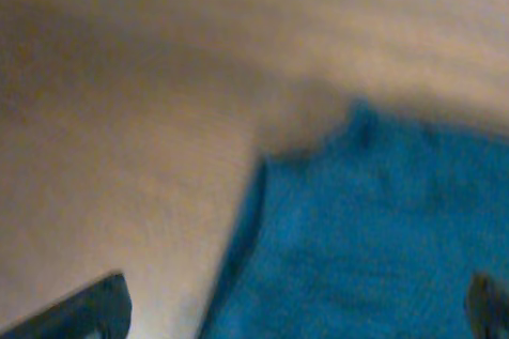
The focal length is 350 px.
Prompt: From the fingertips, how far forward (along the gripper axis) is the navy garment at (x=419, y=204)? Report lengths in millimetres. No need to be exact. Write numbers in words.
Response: One hundred thirty-five millimetres

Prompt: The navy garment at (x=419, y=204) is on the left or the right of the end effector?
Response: Right

